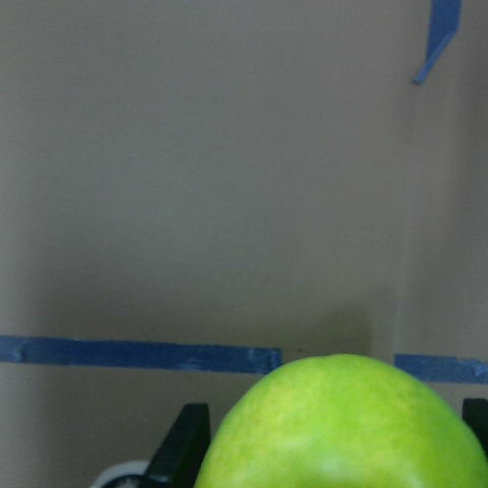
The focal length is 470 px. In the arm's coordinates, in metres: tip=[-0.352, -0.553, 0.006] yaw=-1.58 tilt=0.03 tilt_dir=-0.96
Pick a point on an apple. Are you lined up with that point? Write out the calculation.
Apple: pixel (334, 421)
Where the gripper would land: (329, 402)
Error right in the image ~ -0.003 m
Error up in the image ~ 0.019 m, after correcting for the viewing angle (in raw pixels, the point is below the landing spot)
Image right, in the arm's axes = (cos(yaw), sin(yaw)) = (cos(-1.58), sin(-1.58)) = (-0.009, -1.000)
Image up, in the arm's axes = (-sin(yaw), cos(yaw)) = (1.000, -0.009)
Move = error right * image right + error up * image up = -0.003 * (-0.009, -1.000) + 0.019 * (1.000, -0.009) = (0.019, 0.003) m
Goal = tip + move = (-0.352, -0.553) + (0.019, 0.003) = (-0.333, -0.550) m
Distance to move = sqrt(0.019**2 + 0.003**2) = 0.019 m
Lined up (within 0.02 m)? 0.019 < 0.02, so yes
